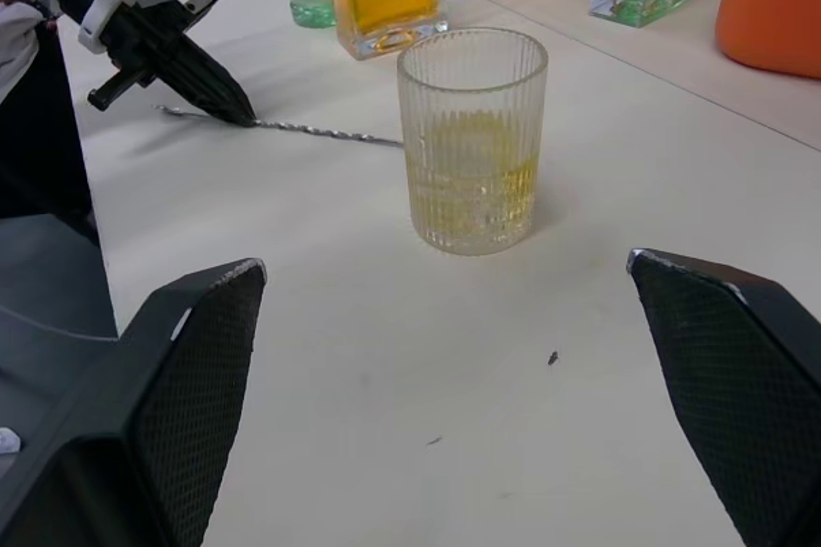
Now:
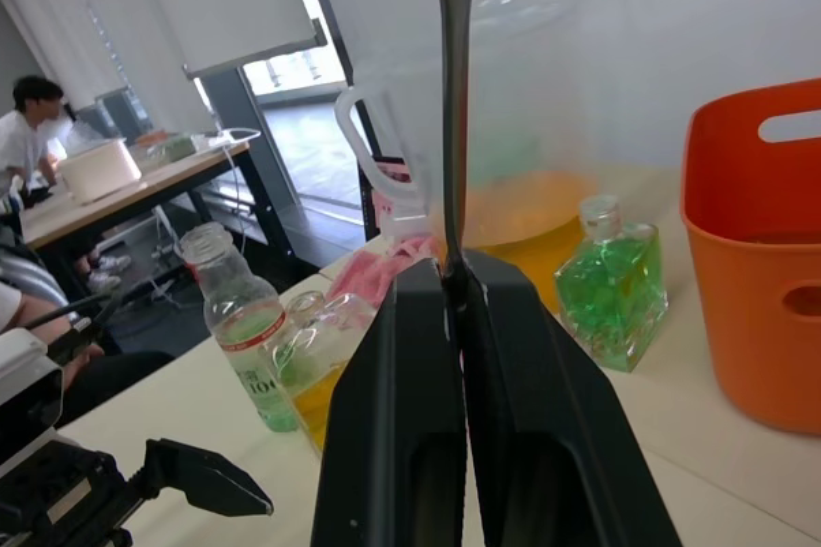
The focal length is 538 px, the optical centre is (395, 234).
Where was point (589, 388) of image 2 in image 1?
on the gripper
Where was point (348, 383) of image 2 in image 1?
on the gripper
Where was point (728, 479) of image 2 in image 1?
[696, 87]
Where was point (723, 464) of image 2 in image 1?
[696, 81]
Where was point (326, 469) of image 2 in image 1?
on the gripper
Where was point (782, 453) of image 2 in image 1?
[746, 80]
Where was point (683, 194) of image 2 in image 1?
out of view
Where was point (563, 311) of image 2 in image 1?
out of view
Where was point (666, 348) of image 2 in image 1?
[676, 20]
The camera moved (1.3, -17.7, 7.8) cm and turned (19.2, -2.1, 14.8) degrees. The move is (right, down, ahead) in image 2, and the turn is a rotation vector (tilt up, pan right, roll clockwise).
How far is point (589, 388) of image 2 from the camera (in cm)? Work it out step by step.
Match in image 1: it moves with the camera, so can't triangulate
Depth by eye: about 6.5 cm
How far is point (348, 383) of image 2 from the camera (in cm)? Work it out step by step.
Match in image 1: it moves with the camera, so can't triangulate
Depth by eye: about 7.0 cm
